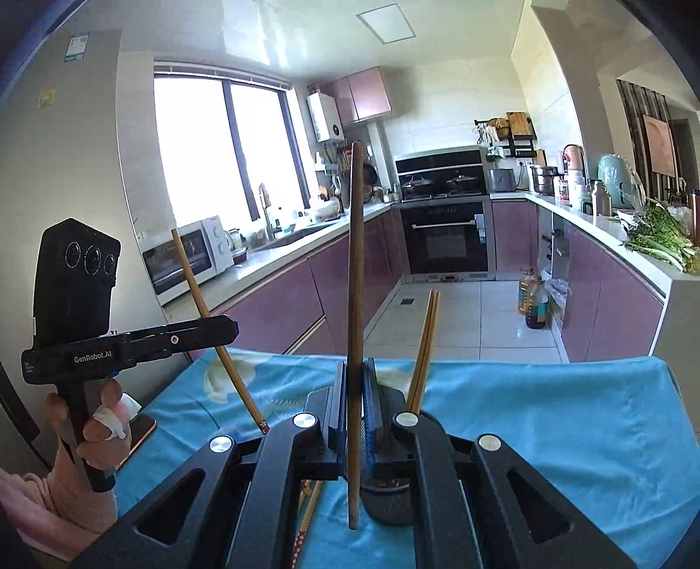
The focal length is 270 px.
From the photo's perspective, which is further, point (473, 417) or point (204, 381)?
point (204, 381)

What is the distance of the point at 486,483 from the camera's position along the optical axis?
5.1 centimetres

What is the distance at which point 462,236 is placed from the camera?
2.132 meters

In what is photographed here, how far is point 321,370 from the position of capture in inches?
16.62

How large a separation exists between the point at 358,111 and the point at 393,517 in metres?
2.885

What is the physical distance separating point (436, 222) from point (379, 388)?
2316 mm

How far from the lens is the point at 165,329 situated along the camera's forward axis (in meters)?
0.136

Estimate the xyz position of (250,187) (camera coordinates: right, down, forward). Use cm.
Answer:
(-73.0, -82.1, 168.9)

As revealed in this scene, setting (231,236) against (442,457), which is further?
(231,236)

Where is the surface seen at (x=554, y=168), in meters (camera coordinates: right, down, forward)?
(1.400, -0.931, 1.285)

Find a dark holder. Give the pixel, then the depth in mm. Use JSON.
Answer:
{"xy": [389, 504], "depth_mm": 170}

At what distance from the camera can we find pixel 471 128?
204.3 cm

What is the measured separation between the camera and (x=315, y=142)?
7.073 feet

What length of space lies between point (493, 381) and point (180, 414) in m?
0.515

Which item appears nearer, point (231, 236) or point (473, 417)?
point (473, 417)

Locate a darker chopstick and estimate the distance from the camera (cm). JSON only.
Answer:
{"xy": [355, 306], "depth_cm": 10.8}

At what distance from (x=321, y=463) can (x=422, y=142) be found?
290.4cm

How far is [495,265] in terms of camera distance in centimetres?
211.0

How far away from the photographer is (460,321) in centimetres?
176.7
